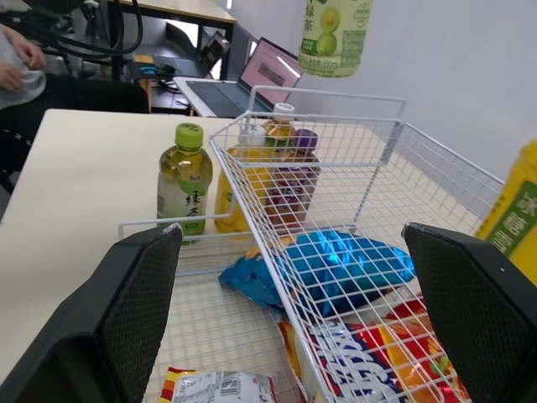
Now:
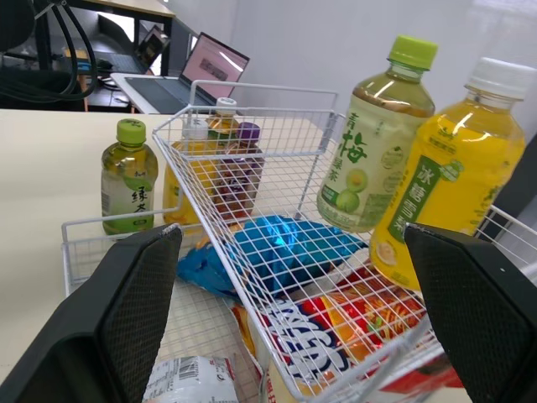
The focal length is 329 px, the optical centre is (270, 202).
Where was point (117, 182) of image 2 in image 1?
[172, 185]
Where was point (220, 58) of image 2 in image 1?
[278, 63]
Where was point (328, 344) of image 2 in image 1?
[384, 380]
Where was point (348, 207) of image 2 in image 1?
hidden
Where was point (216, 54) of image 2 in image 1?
[275, 59]
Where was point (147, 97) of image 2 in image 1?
[205, 101]
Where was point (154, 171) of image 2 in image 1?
[209, 176]
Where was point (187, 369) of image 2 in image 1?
[229, 385]
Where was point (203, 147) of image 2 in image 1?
[259, 154]
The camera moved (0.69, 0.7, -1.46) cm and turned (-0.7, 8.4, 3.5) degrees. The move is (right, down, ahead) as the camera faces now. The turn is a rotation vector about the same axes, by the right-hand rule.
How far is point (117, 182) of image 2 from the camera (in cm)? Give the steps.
In image 1: (172, 185)
Lens distortion: small
Without the rotation = (172, 185) rotated by (0.7, -8.4, -3.5) degrees = (116, 188)
Parallax in y = 188 - 182 = 6 px, too small to triangulate
Depth ≈ 35.6 cm
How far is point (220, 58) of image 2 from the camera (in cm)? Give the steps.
In image 1: (278, 63)
Lens distortion: small
Without the rotation = (278, 63) rotated by (0.7, -8.4, -3.5) degrees = (221, 58)
Parallax in x = 221 - 220 = 1 px, too small to triangulate
Depth ≈ 119.1 cm
